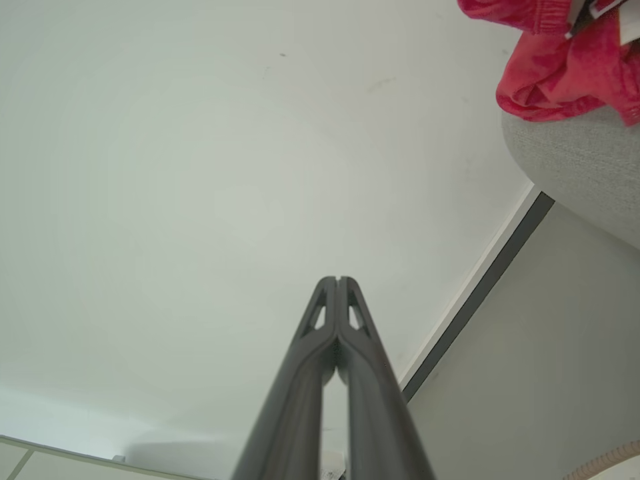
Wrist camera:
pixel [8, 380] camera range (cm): 86
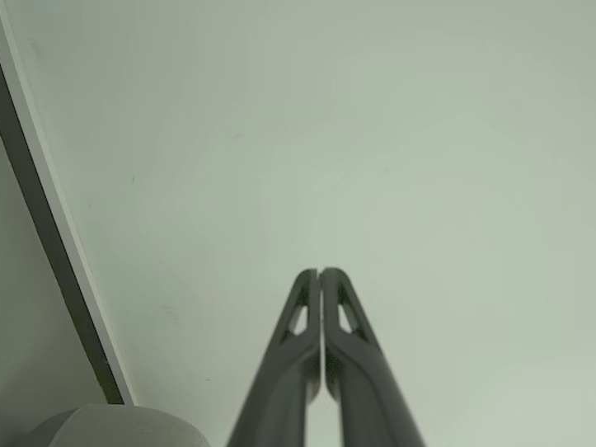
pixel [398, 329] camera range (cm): 78
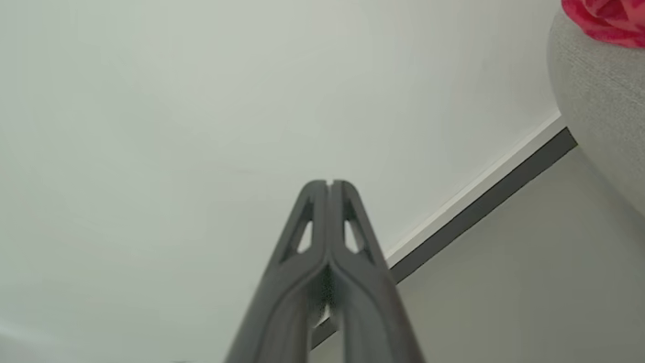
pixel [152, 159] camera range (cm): 71
